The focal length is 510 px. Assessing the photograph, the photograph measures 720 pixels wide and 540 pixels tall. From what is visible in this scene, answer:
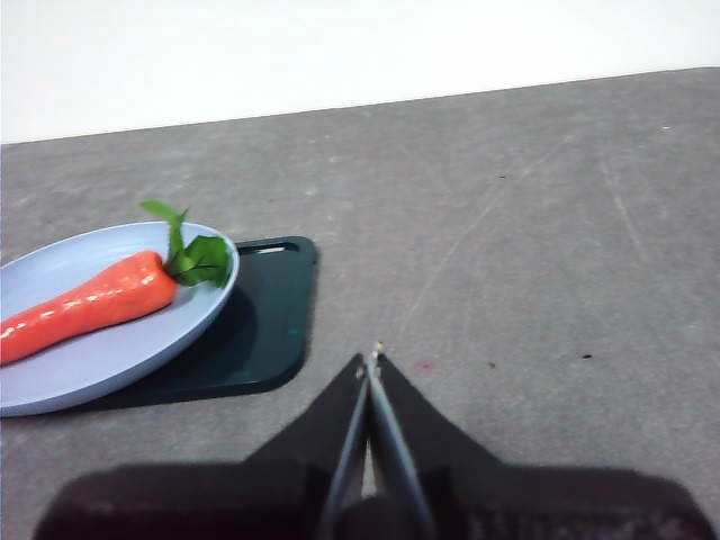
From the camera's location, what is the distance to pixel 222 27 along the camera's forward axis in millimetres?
671

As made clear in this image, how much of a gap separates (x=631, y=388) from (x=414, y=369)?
11.1 centimetres

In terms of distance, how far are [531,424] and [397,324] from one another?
10.4cm

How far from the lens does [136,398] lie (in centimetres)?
28.7

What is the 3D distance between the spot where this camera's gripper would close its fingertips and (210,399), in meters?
0.19

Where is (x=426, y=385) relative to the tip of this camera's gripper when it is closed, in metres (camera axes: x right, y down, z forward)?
(0.031, 0.034, 0.153)

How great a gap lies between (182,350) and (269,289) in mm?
81

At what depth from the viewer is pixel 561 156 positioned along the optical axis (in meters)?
0.50

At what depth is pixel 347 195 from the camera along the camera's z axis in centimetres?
48.5

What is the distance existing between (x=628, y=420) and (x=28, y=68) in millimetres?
823

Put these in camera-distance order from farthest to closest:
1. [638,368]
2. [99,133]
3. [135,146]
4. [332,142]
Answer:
[99,133] > [135,146] > [332,142] > [638,368]

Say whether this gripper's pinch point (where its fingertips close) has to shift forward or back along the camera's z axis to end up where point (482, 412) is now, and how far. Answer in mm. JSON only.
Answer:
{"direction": "forward", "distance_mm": 134}

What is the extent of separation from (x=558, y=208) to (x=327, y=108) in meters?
0.41

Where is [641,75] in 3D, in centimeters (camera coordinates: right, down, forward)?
(36.6, -25.9, 68.4)

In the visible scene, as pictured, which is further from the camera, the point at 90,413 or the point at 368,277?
the point at 368,277

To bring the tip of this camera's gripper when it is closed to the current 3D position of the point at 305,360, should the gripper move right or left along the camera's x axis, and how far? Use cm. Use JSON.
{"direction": "left", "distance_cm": 3.9}

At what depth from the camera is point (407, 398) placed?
10.2cm

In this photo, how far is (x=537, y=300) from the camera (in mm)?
324

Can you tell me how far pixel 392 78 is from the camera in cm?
70.5

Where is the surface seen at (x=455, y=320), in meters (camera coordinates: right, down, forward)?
(0.054, 0.032, 0.318)

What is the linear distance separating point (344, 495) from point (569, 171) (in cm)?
44.4

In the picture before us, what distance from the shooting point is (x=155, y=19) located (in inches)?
26.24

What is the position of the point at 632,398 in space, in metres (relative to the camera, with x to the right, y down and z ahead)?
(0.131, 0.065, 0.254)

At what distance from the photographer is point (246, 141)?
2.125 ft

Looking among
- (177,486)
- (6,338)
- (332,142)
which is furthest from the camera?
(332,142)

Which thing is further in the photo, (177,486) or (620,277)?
(620,277)

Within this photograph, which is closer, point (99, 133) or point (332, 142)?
point (332, 142)
